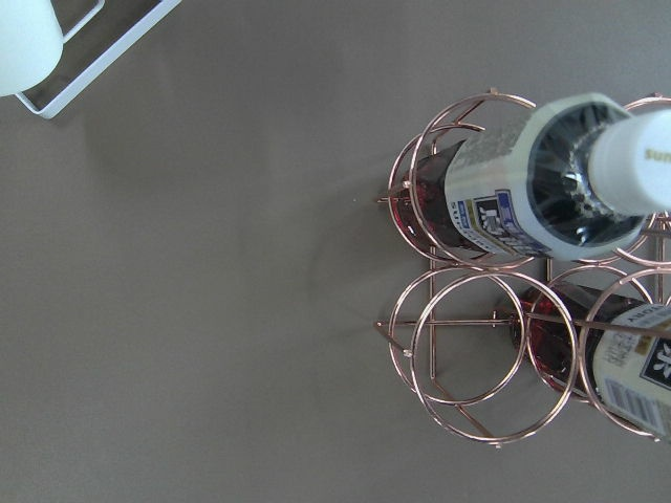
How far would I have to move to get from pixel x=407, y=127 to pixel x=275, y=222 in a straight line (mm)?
Approximately 115 mm
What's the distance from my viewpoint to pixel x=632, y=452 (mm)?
Approximately 369 mm
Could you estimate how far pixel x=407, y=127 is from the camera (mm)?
Approximately 346 mm
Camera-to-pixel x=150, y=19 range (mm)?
Approximately 325 mm
